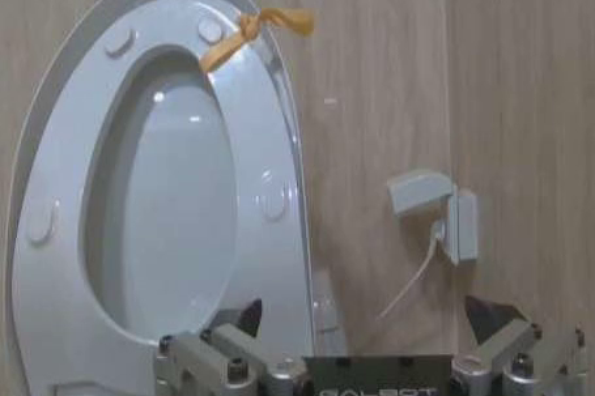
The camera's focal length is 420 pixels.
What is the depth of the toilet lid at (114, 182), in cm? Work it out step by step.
True size ≈ 37.8 cm
Opposite edges: (12, 190), (300, 169)
Size in the image = √((300 − 12)² + (190 − 169)²) = 289 px
Distance from the camera = focal length × true size / size in the image = 420 × 37.8 / 289 = 54.9 cm
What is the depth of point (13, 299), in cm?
51.2
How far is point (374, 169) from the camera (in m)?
0.838
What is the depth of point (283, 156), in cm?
54.0
